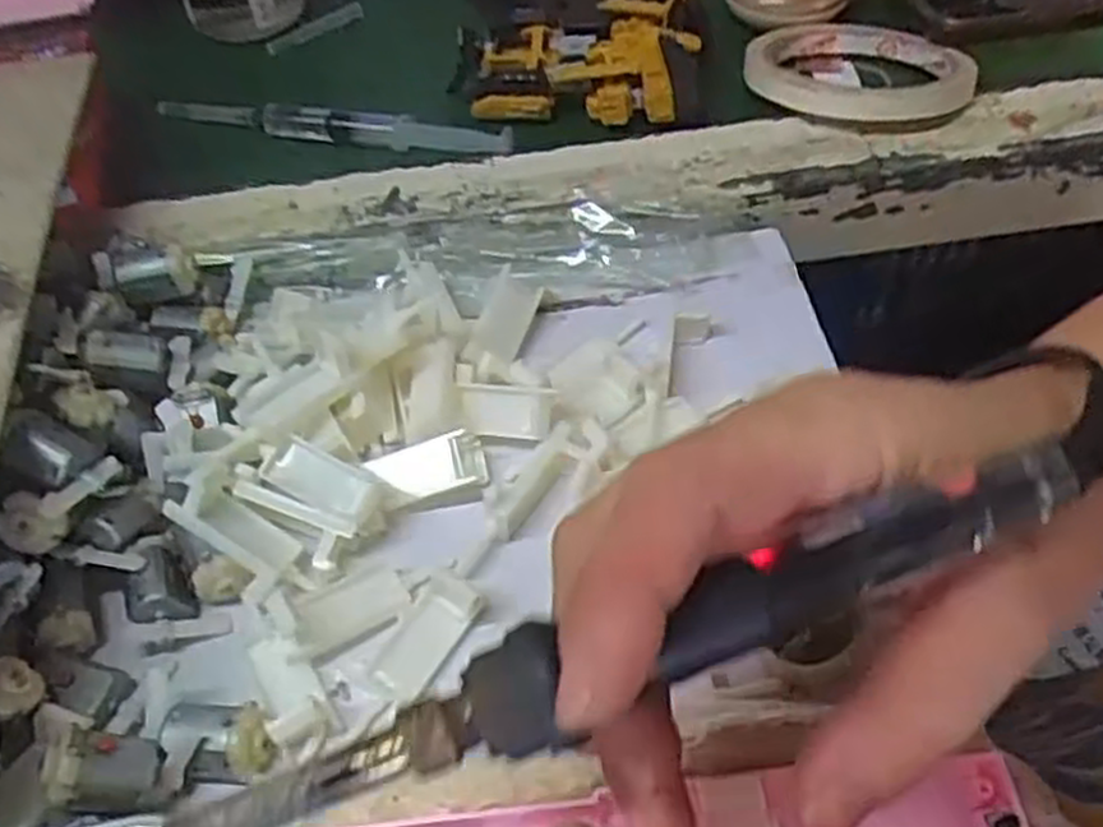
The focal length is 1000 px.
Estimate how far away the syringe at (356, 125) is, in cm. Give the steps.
Opposite edges: (156, 108), (513, 143)
True span ≈ 16.4 cm
Apparent span = √((513 − 156)² + (143 − 108)²) = 359 px
Depth = focal length × true span / apparent span = 1000 × 16.4 / 359 = 45.7 cm
